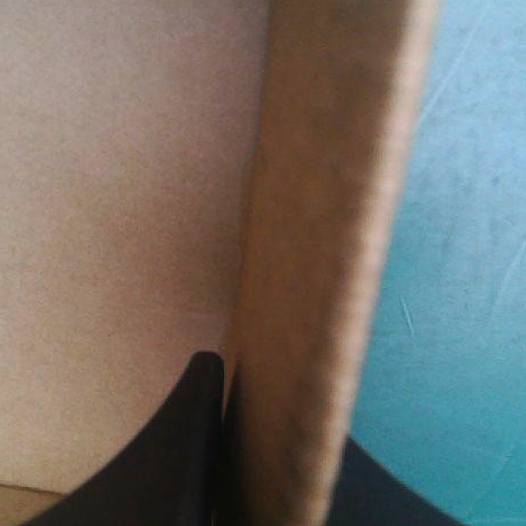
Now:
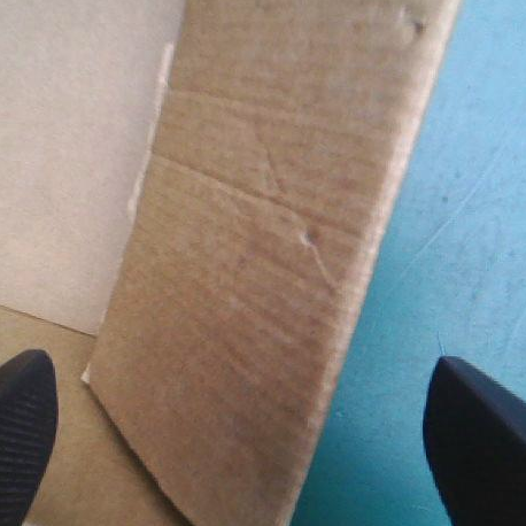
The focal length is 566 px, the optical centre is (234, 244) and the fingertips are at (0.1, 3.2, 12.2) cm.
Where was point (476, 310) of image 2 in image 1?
[449, 262]
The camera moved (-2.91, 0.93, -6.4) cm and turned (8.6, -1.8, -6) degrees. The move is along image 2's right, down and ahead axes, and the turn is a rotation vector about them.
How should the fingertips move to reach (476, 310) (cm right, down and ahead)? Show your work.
Match in image 1: (449, 262)
Lens distortion: small
With the camera's turn undone = (449, 262) rotated by (-8.6, 1.8, 6) degrees = (466, 373)
Parallax in y = 373 - 310 = 63 px
Pixels from centre = 373 - 244 = 129 px
Depth = (focal length * move down - pixels from centre * move ahead) / parallax = (566 * 0.93 - 129 * (-6.4)) / 63 = (526.38 - (-825.6)) / 63 = 1351.98 / 63 = 21.5 cm
Right of the camera ≈ 9.0 cm
Down from the camera ≈ 2.5 cm
From the fingertips = (right, down, depth) - fingertips = (9.0, 2.5, 21.5) - (0.1, 3.2, 12.2) = (8.9, -0.7, 9.3) cm
Is that point where the fingertips would close? no
